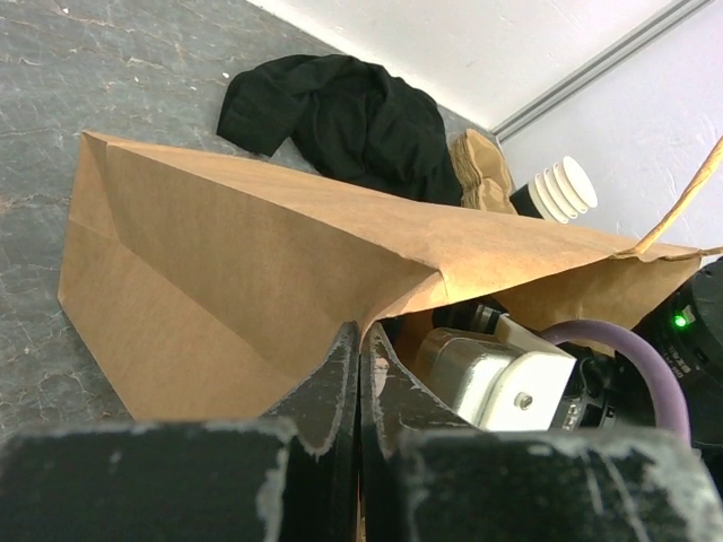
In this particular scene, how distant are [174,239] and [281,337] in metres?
0.084

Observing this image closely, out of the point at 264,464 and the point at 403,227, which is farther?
the point at 403,227

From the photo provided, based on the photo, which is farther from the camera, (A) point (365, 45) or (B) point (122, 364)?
(A) point (365, 45)

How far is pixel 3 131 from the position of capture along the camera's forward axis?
36.4 centimetres

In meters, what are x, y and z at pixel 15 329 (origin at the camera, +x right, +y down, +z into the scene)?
(-0.226, 0.038, 0.318)

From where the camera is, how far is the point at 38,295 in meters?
0.335

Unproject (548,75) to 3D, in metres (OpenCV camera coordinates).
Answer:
(0.359, -0.376, 0.930)

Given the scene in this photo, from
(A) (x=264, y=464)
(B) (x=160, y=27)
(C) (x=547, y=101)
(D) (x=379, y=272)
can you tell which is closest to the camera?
(A) (x=264, y=464)

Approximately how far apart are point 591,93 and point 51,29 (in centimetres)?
88.6

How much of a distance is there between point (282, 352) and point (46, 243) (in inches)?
10.74

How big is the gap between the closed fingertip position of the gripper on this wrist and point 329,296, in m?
0.015

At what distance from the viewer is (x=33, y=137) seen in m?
0.377

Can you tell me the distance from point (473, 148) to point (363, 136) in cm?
23.3

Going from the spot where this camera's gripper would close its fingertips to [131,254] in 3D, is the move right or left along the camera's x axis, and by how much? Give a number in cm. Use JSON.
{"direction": "left", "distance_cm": 11.9}

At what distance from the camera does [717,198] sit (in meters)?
0.762

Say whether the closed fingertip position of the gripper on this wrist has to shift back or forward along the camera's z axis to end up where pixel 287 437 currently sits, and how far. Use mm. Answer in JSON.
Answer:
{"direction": "back", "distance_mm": 115}

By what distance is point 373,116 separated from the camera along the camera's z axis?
1.969 feet

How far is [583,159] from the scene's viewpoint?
3.045ft

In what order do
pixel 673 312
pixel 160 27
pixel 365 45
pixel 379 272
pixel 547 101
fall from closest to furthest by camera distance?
pixel 379 272 → pixel 673 312 → pixel 160 27 → pixel 365 45 → pixel 547 101

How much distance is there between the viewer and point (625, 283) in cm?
19.6

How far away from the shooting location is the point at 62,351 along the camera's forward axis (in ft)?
1.083

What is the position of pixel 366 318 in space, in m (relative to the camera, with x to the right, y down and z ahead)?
(0.001, 0.014, 0.138)

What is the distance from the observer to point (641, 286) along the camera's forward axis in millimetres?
192

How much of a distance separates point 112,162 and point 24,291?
139mm

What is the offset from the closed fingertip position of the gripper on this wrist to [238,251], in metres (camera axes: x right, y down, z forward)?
(-0.046, -0.027, 0.037)

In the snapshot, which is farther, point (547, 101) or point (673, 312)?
point (547, 101)

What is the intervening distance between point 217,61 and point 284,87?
85 millimetres
